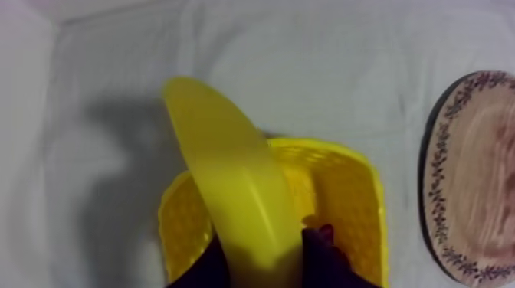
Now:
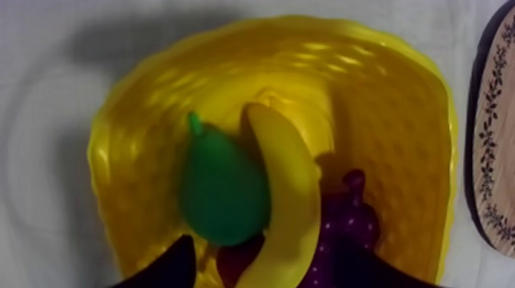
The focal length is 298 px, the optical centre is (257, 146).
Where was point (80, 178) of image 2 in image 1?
[123, 232]
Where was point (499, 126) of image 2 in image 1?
[447, 184]
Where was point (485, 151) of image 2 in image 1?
[435, 205]
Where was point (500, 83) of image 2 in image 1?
[444, 152]
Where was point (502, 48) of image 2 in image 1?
[445, 124]
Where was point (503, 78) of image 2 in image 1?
[447, 147]
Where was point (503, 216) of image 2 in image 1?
[462, 254]
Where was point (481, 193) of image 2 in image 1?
[436, 237]
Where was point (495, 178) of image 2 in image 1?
[448, 225]
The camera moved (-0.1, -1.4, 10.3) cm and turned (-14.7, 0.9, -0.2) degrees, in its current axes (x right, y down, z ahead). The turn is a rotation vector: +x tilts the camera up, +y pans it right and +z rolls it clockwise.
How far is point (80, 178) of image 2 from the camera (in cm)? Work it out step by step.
Same point in image 1: (123, 232)
Lens distortion: too large to triangulate
Depth by eye ≈ 26.3 cm
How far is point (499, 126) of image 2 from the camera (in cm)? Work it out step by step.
Same point in image 1: (447, 184)
Lens distortion: too large to triangulate
Depth by eye ≈ 21.2 cm
